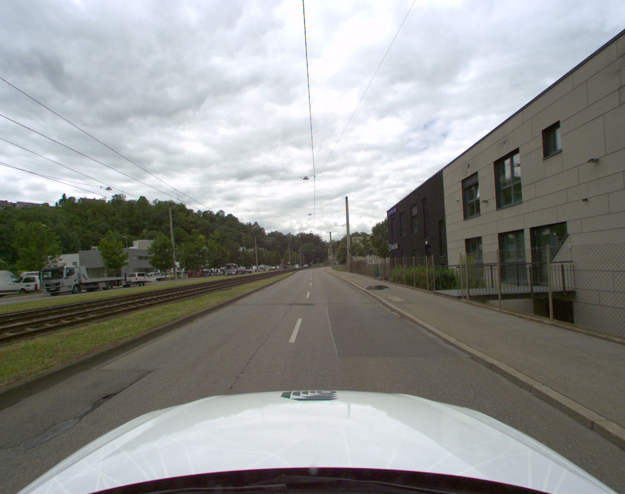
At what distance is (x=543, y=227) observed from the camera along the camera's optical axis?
1351cm

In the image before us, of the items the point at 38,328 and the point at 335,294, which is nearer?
the point at 38,328

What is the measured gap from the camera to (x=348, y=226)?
56597 mm

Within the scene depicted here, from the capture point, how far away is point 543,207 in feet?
43.4

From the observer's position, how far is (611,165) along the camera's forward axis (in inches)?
402

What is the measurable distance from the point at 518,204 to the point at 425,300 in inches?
254

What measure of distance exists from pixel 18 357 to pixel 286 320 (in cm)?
562

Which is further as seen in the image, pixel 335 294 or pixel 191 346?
pixel 335 294

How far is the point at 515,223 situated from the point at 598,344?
35.8ft

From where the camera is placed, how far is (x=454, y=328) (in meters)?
7.32

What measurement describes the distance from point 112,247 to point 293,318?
142 ft

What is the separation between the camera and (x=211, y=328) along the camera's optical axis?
26.7 feet

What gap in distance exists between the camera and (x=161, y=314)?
1032cm

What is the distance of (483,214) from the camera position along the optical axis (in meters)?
17.8

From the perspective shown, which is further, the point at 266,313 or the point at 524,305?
the point at 524,305

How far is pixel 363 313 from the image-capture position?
415 inches

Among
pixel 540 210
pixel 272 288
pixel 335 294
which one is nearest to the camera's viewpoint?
pixel 540 210

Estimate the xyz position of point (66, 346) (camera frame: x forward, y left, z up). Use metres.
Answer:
(5.97, 4.49, -1.80)

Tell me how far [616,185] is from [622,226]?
120cm

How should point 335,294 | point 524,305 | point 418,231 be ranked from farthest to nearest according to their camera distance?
point 418,231 → point 335,294 → point 524,305

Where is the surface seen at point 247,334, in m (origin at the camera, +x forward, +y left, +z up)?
(7.39, 1.46, -1.93)

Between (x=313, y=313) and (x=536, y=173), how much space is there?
34.4 feet

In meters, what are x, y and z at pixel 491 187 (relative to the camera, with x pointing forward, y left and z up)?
(16.89, -8.76, 2.84)
